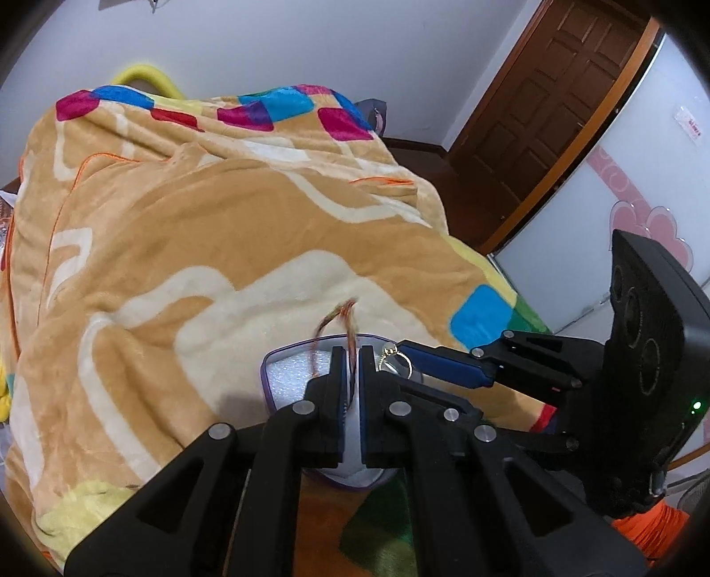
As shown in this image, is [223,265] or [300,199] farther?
[300,199]

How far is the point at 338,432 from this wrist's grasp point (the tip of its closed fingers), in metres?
0.058

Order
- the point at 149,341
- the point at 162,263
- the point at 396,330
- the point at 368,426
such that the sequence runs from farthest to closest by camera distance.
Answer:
the point at 396,330
the point at 162,263
the point at 149,341
the point at 368,426

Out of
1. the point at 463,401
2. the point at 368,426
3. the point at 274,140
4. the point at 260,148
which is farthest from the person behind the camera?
the point at 274,140

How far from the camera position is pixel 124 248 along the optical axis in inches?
6.31

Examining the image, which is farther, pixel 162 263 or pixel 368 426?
pixel 162 263

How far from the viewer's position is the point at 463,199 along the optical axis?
67.08 inches

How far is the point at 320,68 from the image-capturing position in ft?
3.342

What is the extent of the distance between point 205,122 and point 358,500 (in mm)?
608

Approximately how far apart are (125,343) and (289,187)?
0.656ft

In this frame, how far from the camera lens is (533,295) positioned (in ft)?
3.452

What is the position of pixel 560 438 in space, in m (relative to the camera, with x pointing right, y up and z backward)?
(0.089, -0.066, -0.079)

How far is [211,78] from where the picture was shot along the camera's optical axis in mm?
806

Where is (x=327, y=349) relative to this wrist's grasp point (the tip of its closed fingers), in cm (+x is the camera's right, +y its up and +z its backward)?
(-1.8, -0.6, -3.9)

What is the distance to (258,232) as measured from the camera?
8.25 inches

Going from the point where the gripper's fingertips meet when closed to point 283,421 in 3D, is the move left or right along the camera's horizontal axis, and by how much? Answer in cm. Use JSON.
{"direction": "left", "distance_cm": 2.2}

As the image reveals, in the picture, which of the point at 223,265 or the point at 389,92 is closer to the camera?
the point at 223,265

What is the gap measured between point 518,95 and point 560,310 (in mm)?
1435

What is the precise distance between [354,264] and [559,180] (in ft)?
3.550

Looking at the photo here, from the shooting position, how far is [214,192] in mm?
203

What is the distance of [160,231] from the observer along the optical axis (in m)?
0.174

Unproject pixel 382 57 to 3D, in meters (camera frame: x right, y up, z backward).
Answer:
(0.143, 1.230, -1.077)

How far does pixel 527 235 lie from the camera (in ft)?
3.396

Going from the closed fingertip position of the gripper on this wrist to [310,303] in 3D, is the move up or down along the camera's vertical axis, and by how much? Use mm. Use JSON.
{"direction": "up", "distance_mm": 21}

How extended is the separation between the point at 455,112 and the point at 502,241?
4.051 feet

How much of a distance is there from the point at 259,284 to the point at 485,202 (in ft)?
6.448

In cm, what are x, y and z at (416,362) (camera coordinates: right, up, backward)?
(3.5, -4.4, -15.1)
